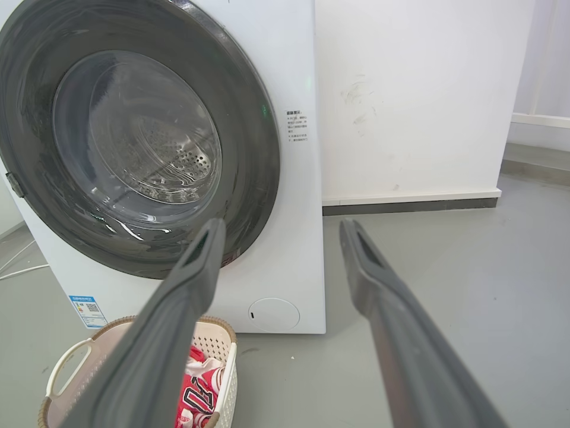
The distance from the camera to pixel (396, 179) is 109.2 cm.
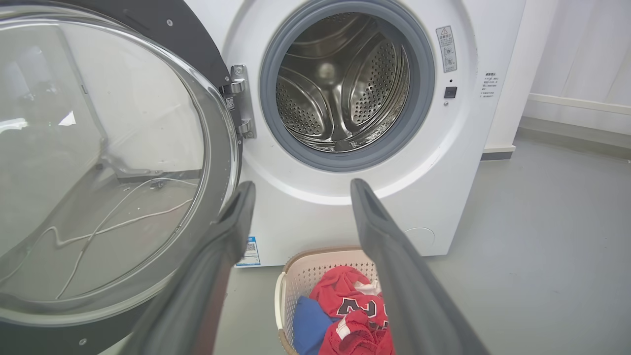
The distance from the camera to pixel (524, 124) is 157.9 cm.
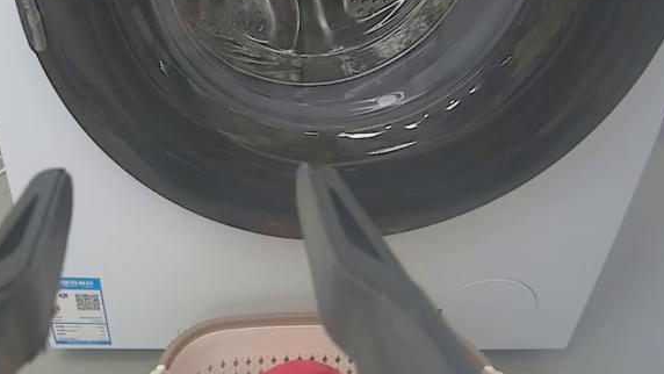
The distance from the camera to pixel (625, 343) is 79.6 cm.
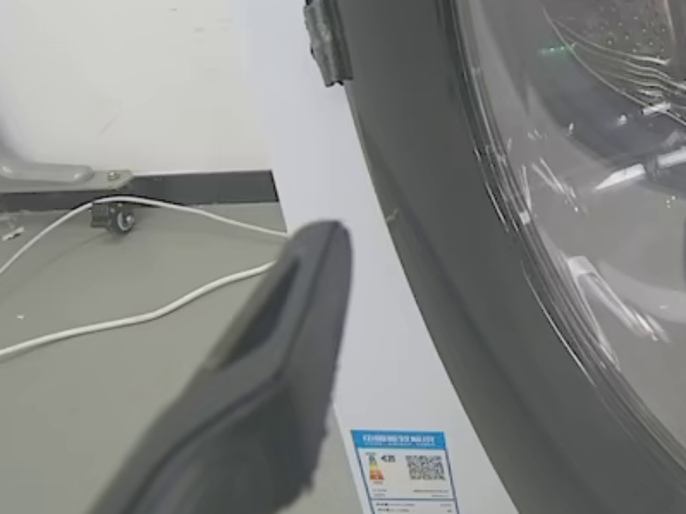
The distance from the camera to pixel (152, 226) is 128.4 cm.
